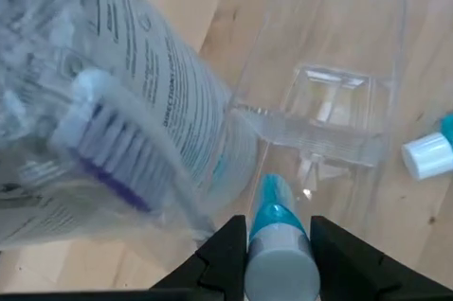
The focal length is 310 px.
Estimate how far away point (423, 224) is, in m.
0.181
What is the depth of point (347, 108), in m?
0.197
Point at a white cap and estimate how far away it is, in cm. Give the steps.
Position in the image: (429, 159)
Endpoints: (422, 138), (434, 175)
Span in the image = sqrt((434 - 422)**2 + (175 - 138)**2) = 39 px
Physical span ~ 2.1 cm
Distance from the camera = focal length * physical span / span in the image = 310 * 2.1 / 39 = 16.7 cm
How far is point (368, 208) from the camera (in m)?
0.190
